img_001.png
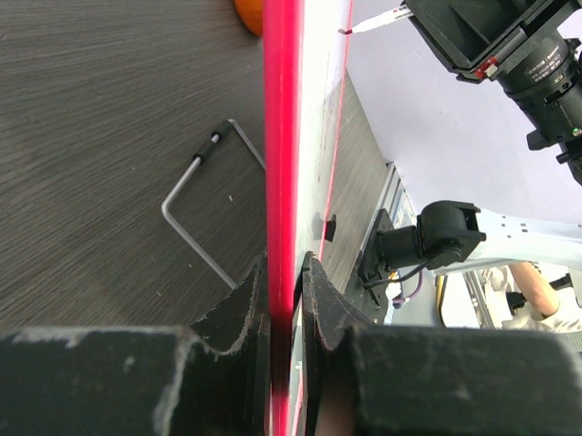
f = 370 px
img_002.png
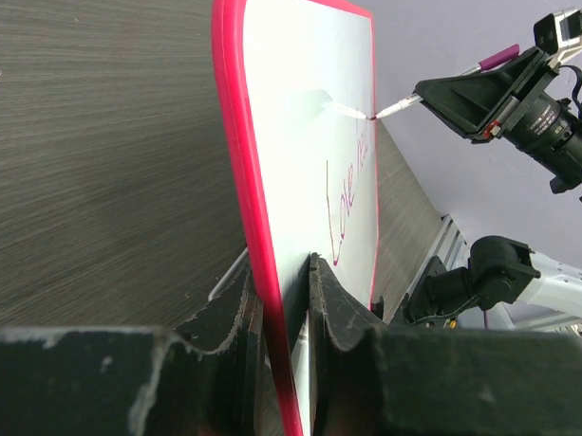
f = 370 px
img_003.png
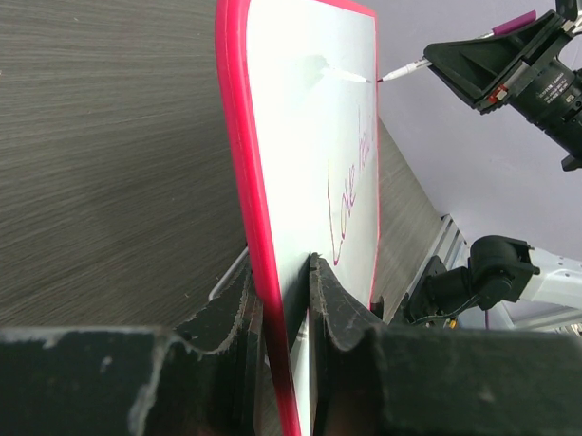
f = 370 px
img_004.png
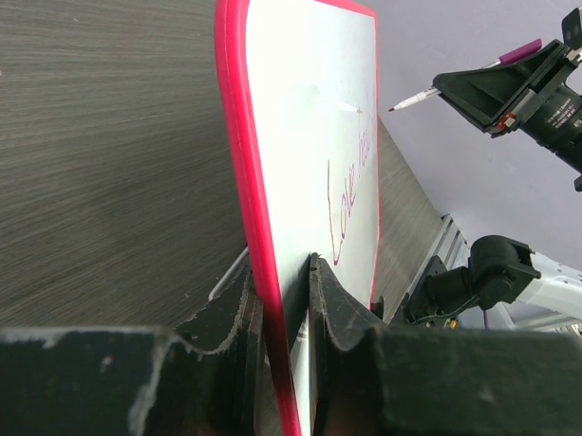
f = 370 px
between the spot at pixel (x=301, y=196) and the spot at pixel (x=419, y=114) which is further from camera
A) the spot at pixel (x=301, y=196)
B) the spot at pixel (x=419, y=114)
B)
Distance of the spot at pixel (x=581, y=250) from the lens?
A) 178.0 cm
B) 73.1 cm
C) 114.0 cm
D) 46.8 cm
B)
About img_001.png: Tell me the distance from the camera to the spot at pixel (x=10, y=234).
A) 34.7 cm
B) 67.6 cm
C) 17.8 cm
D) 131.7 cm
C)
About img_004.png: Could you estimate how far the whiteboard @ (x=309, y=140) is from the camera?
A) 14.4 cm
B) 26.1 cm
A)
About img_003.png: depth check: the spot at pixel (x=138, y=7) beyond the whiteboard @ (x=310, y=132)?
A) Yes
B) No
A)
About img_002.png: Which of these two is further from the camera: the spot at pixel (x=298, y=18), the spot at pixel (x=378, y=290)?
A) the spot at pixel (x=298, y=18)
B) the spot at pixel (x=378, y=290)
B)
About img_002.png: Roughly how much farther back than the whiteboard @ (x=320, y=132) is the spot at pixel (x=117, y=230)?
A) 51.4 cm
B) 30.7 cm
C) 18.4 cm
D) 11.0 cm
D)
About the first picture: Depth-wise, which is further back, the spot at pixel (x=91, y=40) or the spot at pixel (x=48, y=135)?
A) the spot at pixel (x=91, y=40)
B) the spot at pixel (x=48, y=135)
A)
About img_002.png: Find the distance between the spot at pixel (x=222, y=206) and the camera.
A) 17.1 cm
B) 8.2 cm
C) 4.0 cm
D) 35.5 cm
D)
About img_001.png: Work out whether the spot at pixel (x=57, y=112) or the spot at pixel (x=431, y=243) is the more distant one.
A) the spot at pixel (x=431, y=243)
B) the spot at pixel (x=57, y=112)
A)
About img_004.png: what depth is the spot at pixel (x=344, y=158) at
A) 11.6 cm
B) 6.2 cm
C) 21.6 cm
C)
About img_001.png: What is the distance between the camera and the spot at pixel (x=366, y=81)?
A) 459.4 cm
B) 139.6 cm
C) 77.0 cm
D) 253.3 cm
C)
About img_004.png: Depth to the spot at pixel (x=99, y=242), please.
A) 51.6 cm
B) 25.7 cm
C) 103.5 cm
B)
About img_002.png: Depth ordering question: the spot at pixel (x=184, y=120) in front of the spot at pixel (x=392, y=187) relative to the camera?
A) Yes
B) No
A)
